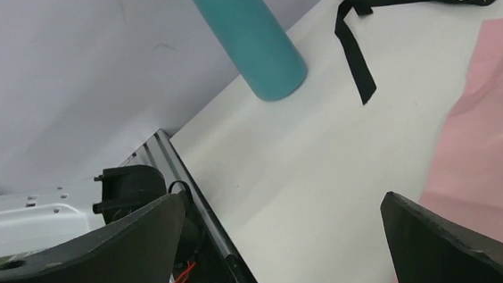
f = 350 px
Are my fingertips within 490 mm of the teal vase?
Yes

